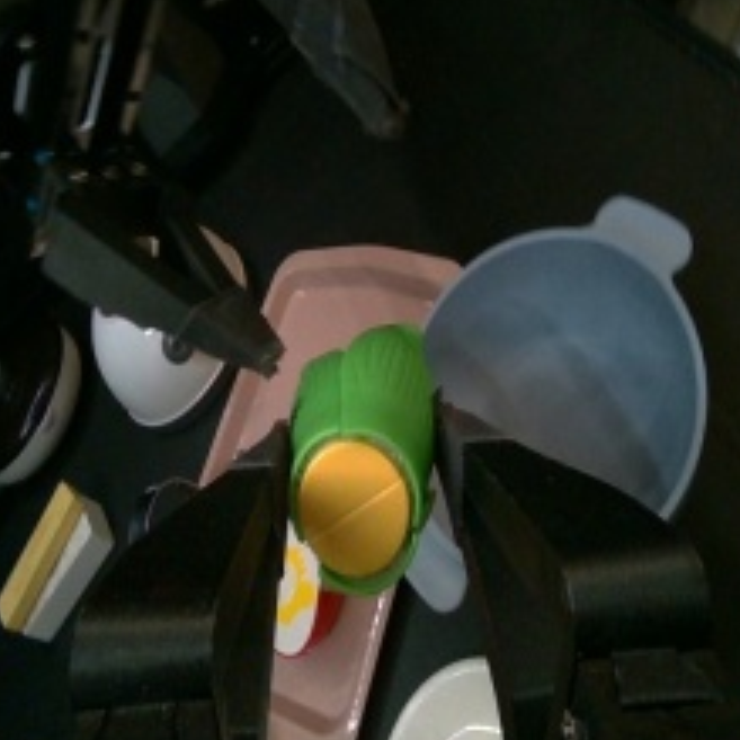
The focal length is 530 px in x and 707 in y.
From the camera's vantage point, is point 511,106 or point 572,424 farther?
point 511,106

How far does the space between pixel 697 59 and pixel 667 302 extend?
167mm

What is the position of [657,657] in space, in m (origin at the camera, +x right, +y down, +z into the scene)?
(0.039, 0.029, 0.074)

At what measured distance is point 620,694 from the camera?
0.233 ft

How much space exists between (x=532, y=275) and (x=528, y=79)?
156 millimetres

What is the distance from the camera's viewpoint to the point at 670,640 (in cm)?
7.4

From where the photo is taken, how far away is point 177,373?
1.161 ft

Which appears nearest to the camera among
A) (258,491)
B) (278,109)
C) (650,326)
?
(258,491)

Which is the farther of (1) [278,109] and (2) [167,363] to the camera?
(1) [278,109]

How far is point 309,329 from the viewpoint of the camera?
360 millimetres

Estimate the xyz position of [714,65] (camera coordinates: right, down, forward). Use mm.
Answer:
(193, -128, 300)

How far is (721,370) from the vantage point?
24.2cm

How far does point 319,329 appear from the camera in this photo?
14.00 inches

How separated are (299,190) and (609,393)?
0.269m

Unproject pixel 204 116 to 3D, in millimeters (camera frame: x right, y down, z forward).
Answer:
(-156, -179, 483)

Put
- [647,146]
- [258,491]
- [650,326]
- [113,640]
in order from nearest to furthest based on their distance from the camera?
[113,640], [258,491], [650,326], [647,146]

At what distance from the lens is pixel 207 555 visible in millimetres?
82

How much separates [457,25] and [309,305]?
0.685 feet

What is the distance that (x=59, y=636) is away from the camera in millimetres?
359

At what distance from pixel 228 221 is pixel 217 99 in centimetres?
10.3

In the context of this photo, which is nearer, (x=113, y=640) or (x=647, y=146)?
(x=113, y=640)

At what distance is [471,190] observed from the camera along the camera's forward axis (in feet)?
1.130
